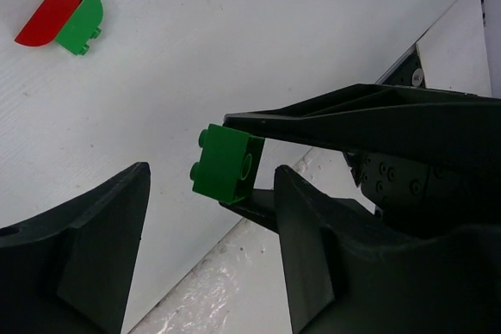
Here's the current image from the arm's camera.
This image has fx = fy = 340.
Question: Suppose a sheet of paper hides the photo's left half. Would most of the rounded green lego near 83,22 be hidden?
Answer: Yes.

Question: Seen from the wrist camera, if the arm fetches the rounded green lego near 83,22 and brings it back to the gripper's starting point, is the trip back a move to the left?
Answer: No.

